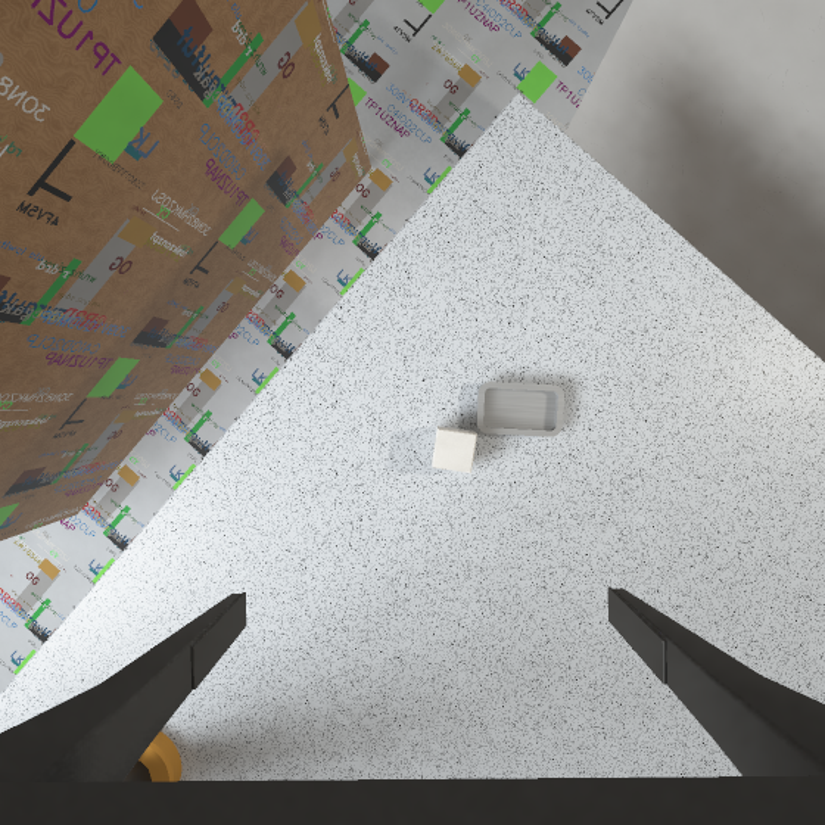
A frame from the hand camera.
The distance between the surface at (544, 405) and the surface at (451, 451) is 10.6 cm.
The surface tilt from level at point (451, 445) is 0 deg.
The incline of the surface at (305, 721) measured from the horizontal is 0 deg.
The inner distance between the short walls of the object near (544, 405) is 7.1 cm.
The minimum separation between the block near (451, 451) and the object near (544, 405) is 0.5 cm.
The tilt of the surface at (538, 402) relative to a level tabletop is 0 deg.
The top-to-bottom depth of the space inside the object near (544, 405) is 0.9 cm.
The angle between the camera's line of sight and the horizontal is 87 deg.
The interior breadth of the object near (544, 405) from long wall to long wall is 3.8 cm.
